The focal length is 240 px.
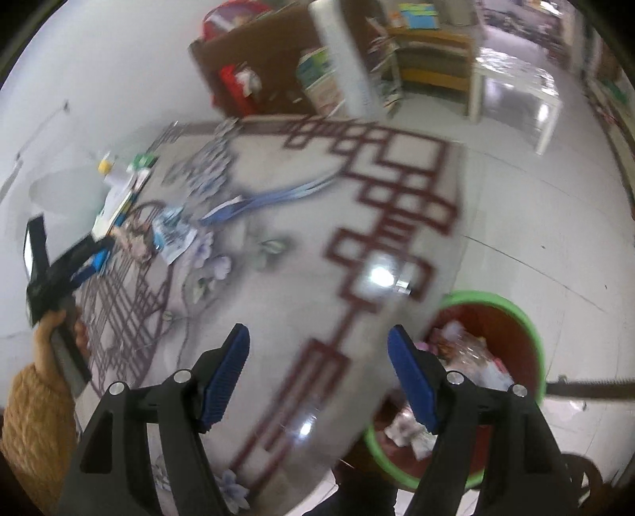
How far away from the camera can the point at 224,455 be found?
190 mm

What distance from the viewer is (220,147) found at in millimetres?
401

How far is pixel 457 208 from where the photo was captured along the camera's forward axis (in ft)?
0.723

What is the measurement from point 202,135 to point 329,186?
40.5cm

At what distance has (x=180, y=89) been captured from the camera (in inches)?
24.07

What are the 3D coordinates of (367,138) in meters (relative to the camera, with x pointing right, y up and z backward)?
(0.064, 0.166, -0.278)

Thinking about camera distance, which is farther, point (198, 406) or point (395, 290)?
point (395, 290)

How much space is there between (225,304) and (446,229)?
0.245 metres

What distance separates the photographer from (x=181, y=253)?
0.314 metres

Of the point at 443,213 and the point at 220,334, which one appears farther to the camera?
the point at 220,334

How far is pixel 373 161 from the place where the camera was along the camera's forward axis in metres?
0.264

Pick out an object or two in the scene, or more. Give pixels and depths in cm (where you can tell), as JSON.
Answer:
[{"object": "green-rimmed bin", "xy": [527, 324]}, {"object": "wrapper", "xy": [174, 234], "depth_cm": 30.5}, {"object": "lanyard", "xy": [278, 194], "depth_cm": 29.4}]

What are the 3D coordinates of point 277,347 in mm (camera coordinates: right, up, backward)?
(-38, -74, -220)

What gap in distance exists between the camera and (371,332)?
199mm

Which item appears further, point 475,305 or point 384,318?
point 475,305

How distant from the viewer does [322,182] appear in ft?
0.912

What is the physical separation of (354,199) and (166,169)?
471 mm

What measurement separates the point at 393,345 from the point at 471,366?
0.236m
